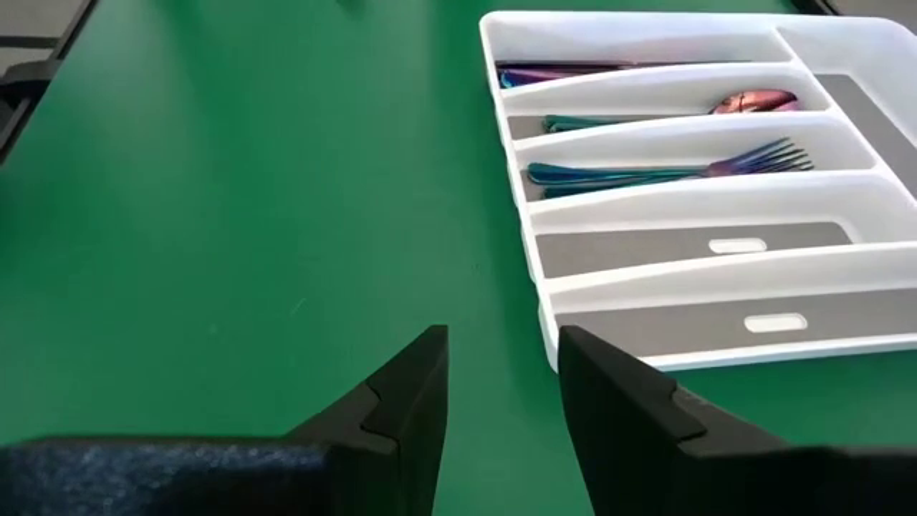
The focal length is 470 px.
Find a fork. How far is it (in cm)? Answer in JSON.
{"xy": [778, 156], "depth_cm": 35.2}
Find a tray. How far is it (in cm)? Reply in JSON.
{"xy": [724, 271], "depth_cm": 28.2}
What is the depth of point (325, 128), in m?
0.353
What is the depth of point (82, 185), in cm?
30.5
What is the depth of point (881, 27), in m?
0.416
